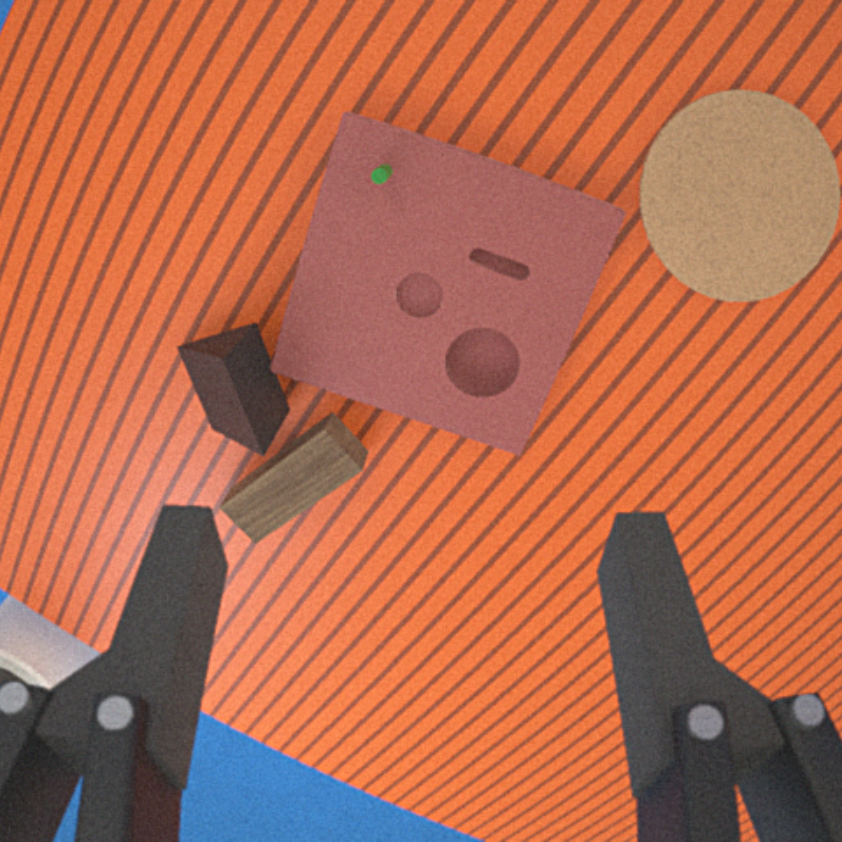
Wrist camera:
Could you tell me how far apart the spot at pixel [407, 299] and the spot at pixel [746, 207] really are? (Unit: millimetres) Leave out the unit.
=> 152
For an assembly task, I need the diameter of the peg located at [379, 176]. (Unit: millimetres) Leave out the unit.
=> 6
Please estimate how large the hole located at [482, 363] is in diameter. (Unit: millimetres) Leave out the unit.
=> 33
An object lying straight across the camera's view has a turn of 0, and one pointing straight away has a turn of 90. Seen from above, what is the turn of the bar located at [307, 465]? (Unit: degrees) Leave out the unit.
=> 39
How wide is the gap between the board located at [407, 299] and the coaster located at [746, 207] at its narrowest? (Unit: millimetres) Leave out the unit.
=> 8
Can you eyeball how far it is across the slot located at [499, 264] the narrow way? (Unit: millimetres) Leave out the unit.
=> 7
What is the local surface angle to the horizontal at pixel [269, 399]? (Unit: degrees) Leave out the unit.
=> 90
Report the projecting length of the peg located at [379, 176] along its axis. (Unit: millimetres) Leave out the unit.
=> 17
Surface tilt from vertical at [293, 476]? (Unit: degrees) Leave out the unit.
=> 90
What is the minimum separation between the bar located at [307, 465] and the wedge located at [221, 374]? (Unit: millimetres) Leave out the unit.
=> 13
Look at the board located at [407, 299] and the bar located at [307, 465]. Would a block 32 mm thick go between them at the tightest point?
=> no
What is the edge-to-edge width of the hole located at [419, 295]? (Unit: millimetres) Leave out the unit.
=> 20
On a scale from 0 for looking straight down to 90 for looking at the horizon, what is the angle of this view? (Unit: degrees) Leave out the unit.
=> 27
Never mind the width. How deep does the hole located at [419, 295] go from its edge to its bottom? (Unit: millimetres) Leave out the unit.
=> 4
